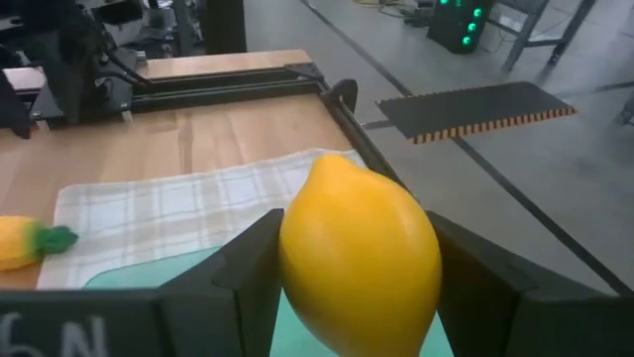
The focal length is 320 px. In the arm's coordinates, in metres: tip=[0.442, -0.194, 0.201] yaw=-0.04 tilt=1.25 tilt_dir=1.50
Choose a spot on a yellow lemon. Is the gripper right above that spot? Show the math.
Yellow lemon: at (362, 260)
Spot straight below the gripper: (346, 230)
Error right in the image ≈ -0.001 m
Error up in the image ≈ -0.029 m
Image right, in the arm's axes = (cos(yaw), sin(yaw)) = (cos(-0.04), sin(-0.04)) = (0.999, -0.040)
Image up, in the arm's axes = (-sin(yaw), cos(yaw)) = (0.040, 0.999)
Move = error right × image right + error up × image up = -0.001 × (0.999, -0.040) + (-0.029) × (0.040, 0.999) = (-0.002, -0.029) m
Goal = tip + move = (0.442, -0.194) + (-0.002, -0.029) = (0.440, -0.223) m
Distance to move = √((-0.002)² + (-0.029)²) = 0.029 m
Lined up (within 0.02 m)? 0.029 ≥ 0.02, so no
